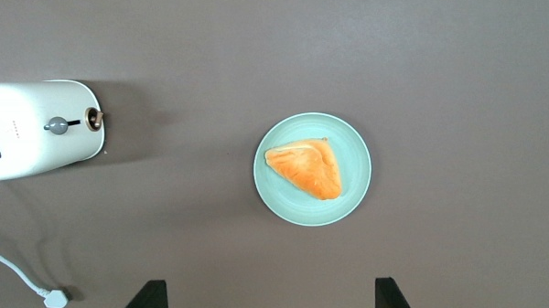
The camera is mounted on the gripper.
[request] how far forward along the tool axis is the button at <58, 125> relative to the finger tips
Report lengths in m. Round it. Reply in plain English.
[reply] Ignoring sideways offset, the button at <58, 125> is ahead of the fingertips along the approach axis by 0.32 metres.
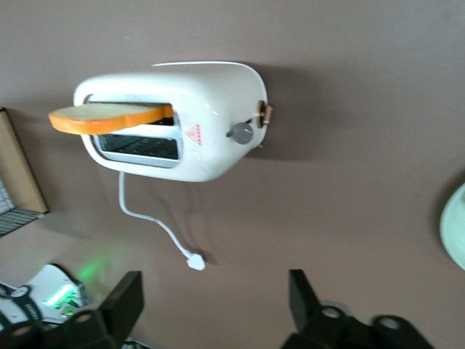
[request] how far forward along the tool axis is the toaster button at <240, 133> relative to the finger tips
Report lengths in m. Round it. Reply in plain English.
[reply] Ignoring sideways offset, the toaster button at <240, 133> is ahead of the fingertips along the approach axis by 0.16 metres.
